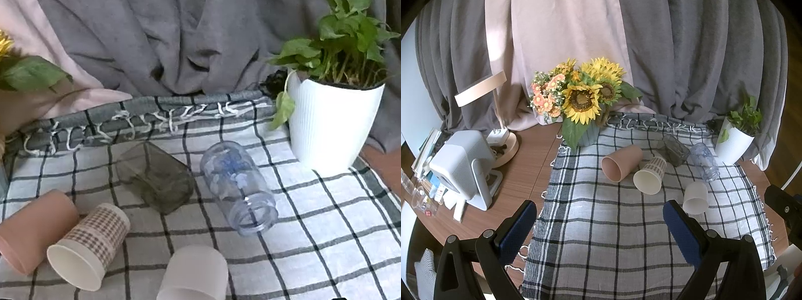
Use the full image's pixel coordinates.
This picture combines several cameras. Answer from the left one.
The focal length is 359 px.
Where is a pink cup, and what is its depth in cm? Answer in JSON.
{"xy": [35, 230], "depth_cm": 41.6}
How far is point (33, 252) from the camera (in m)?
0.408
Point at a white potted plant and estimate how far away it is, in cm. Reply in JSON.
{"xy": [335, 120], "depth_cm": 42.7}
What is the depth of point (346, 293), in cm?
36.8
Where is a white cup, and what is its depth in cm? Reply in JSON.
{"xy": [194, 283], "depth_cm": 33.3}
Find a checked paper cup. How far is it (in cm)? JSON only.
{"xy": [89, 246], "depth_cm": 38.4}
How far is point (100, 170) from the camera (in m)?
0.562
